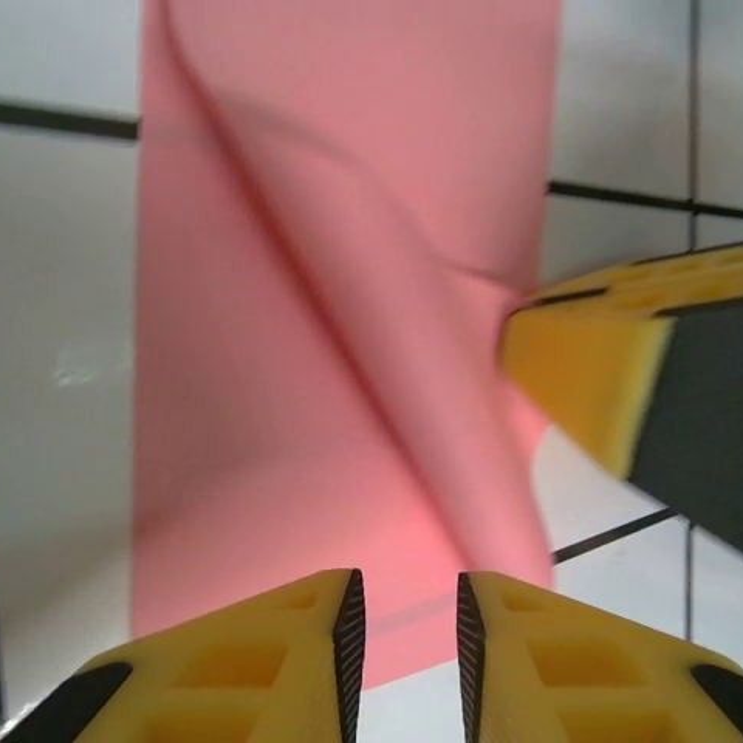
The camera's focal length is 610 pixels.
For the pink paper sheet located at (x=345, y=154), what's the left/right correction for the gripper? Left: 1.3 cm
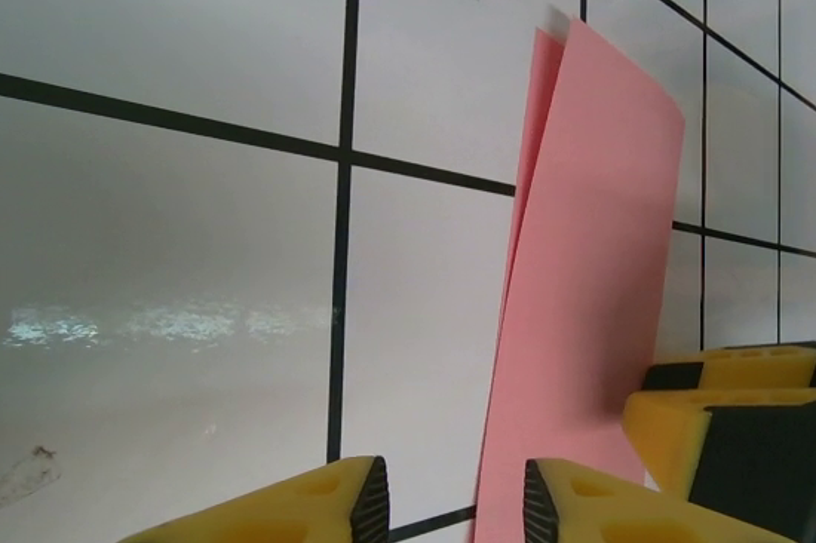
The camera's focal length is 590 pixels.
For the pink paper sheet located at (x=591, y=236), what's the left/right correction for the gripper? Right: 5.1 cm
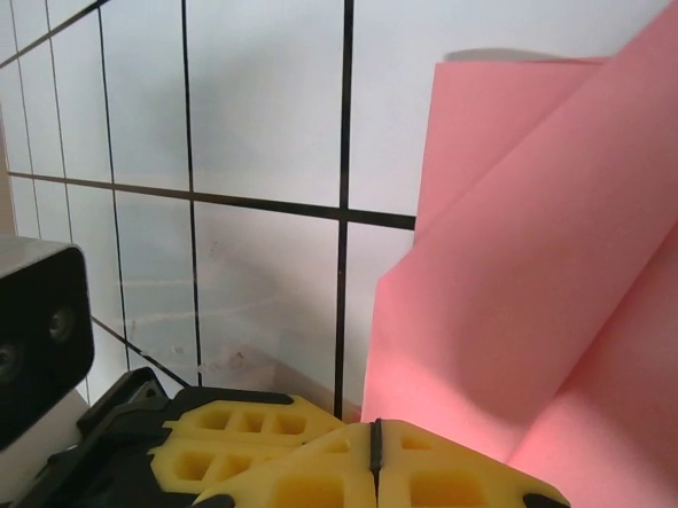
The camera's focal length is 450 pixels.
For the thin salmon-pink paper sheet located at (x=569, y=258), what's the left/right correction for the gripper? Right: 4.0 cm
